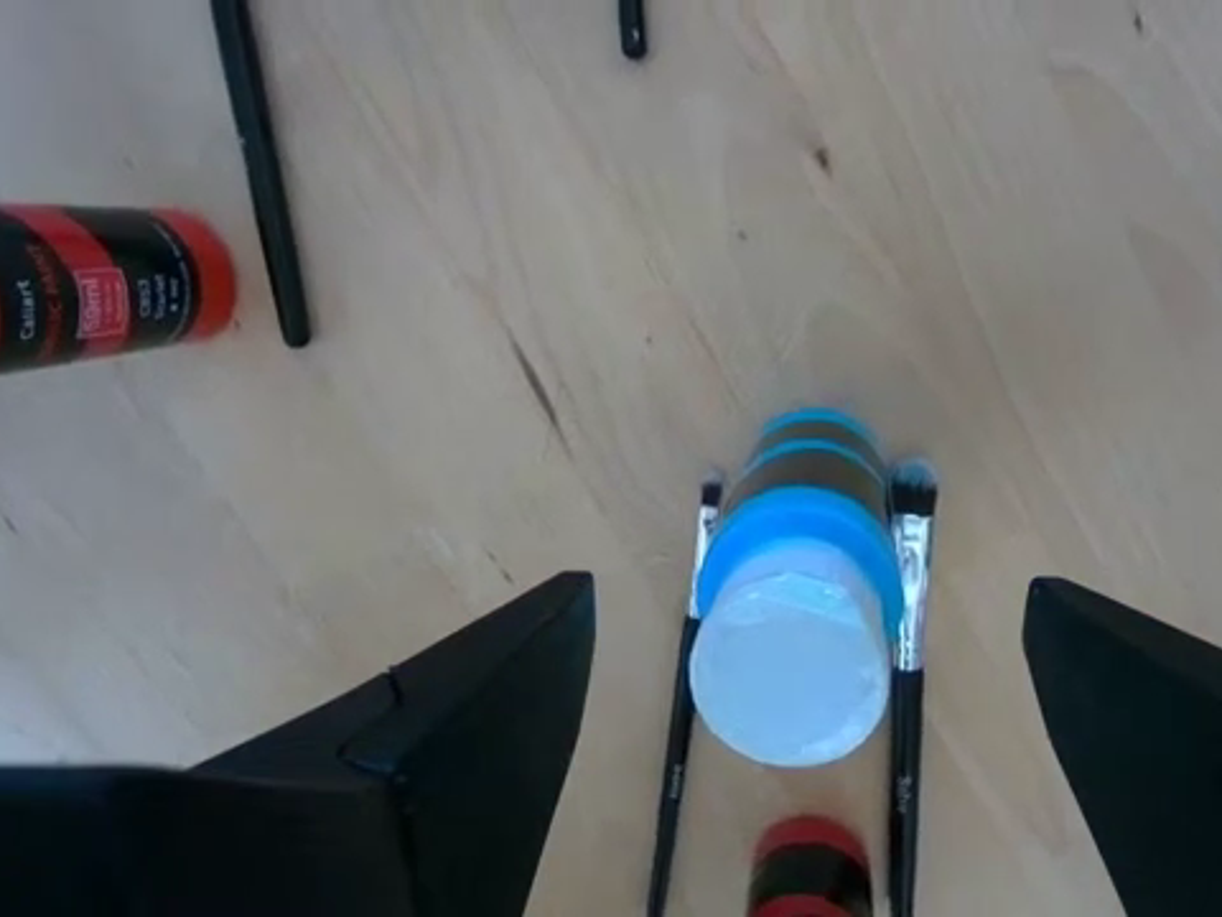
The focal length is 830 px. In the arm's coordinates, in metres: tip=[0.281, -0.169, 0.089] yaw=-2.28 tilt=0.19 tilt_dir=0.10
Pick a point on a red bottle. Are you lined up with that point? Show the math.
Red bottle: pixel (47, 284)
Going straight down, the gripper lands at: (806, 610)
Gap right in the image ≈ -0.151 m
Gap up in the image ≈ 0.043 m
Image right, in the arm's axes = (cos(yaw), sin(yaw)) = (cos(-2.28), sin(-2.28)) = (-0.651, -0.759)
Image up, in the arm's axes = (-sin(yaw), cos(yaw)) = (0.759, -0.651)
Move = gap right · image right + gap up · image up = -0.151 · (-0.651, -0.759) + 0.043 · (0.759, -0.651) = (0.131, 0.087) m
Target = tip + move = (0.281, -0.169) + (0.131, 0.087) = (0.412, -0.082) m
Length of the move = √(0.131² + 0.087²) = 0.157 m
Lined up (within 0.02 m)? 0.157 ≥ 0.02, so no
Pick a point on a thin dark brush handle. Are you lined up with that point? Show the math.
Thin dark brush handle: pixel (894, 831)
Going straight down, the gripper lands at: (806, 610)
Gap right in the image ≈ 0.021 m
Gap up in the image ≈ -0.103 m
Image right, in the arm's axes = (cos(yaw), sin(yaw)) = (cos(-2.28), sin(-2.28)) = (-0.651, -0.759)
Image up, in the arm's axes = (-sin(yaw), cos(yaw)) = (0.759, -0.651)
Move = gap right · image right + gap up · image up = 0.021 · (-0.651, -0.759) + (-0.103) · (0.759, -0.651) = (-0.092, 0.051) m
Target = tip + move = (0.281, -0.169) + (-0.092, 0.051) = (0.189, -0.118) m
Length of the move = √((-0.092)² + 0.051²) = 0.105 m
Lined up (within 0.02 m)? 0.105 ≥ 0.02, so no
